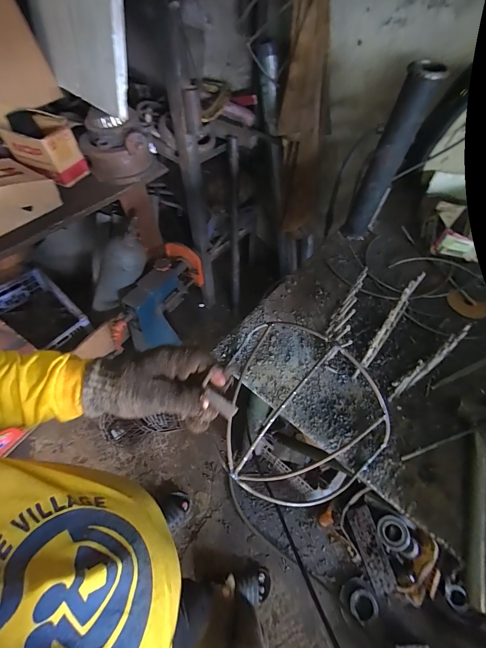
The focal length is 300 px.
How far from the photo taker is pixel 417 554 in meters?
0.881

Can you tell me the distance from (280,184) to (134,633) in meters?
1.191

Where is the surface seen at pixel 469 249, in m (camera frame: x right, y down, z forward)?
(0.443, -0.146, 0.583)

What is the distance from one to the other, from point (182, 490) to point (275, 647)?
1.776 ft

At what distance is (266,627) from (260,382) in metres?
0.985

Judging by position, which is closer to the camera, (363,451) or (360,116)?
(363,451)

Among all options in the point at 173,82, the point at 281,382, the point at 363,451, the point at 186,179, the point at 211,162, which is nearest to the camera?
the point at 363,451

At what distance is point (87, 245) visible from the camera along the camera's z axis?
1.551 metres

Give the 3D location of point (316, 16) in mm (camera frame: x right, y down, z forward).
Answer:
(180, -758, 734)

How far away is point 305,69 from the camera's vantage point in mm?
811

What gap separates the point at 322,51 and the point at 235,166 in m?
0.425

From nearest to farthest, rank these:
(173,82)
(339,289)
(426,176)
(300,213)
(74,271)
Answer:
(339,289) < (426,176) < (173,82) < (300,213) < (74,271)

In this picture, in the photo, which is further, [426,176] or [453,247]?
[426,176]

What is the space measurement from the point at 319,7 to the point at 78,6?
59.7cm

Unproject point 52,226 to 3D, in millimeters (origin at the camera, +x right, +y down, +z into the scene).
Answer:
(-549, -280, 856)

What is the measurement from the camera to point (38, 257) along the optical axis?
149.6 cm

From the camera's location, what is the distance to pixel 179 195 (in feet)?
4.783

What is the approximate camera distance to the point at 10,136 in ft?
2.871

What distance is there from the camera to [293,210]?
1.162 metres

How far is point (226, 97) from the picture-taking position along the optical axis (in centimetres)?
109.3

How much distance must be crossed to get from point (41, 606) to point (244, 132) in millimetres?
1240

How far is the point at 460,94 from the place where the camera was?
0.619 meters
